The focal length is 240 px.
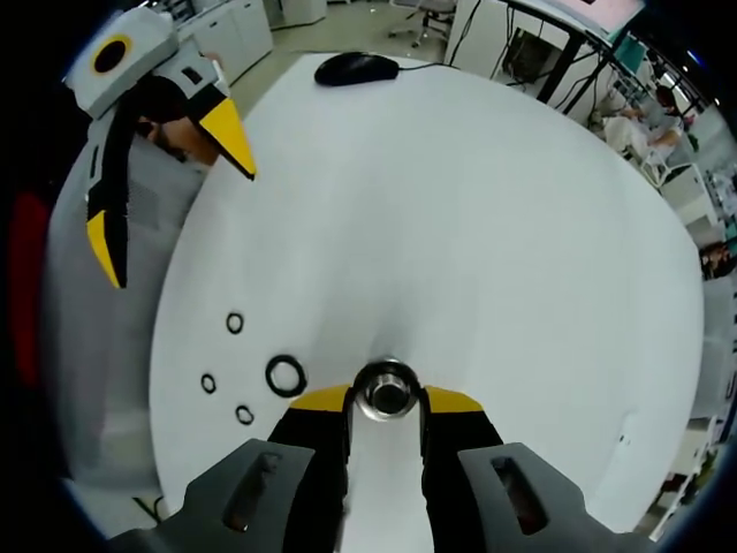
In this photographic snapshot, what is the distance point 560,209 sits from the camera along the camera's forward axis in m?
0.201

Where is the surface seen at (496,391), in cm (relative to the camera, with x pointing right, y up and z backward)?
(9.6, -8.7, -16.6)

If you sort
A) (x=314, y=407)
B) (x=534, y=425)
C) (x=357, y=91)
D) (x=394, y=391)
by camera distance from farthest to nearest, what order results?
(x=357, y=91)
(x=534, y=425)
(x=394, y=391)
(x=314, y=407)

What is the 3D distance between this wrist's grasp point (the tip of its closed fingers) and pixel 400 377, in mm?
18

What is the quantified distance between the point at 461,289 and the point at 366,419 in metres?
0.123

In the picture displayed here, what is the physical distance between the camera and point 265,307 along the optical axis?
0.590 ft

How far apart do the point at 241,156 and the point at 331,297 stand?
4.64 inches

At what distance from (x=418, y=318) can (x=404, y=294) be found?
0.021 m

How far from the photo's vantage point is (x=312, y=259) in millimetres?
188

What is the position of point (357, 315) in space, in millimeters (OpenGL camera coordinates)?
(-14, -24, -179)

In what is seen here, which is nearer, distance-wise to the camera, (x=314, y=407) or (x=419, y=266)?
(x=314, y=407)

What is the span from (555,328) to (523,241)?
8.6cm

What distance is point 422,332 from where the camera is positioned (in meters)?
0.177

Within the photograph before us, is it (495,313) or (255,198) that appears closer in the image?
(495,313)

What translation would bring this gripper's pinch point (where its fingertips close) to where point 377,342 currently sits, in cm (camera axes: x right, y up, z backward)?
(-0.4, 1.8, -5.0)

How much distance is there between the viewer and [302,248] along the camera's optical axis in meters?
0.190

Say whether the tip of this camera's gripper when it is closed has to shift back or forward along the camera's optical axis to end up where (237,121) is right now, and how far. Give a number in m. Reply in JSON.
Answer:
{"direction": "back", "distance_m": 0.036}

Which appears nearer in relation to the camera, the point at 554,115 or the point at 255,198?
the point at 255,198

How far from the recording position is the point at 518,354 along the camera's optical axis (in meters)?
0.172

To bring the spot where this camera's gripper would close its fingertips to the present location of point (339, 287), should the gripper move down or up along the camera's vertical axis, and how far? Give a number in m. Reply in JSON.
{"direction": "up", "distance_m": 0.058}

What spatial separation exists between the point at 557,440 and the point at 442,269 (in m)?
0.212

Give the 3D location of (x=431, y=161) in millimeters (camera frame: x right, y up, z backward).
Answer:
(51, 114, -208)

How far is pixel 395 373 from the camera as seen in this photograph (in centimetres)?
11.9

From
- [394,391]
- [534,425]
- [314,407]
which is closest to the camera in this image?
[314,407]

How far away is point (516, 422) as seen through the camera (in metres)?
0.160

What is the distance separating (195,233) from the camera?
194 millimetres

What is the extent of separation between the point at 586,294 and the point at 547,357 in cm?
8.4
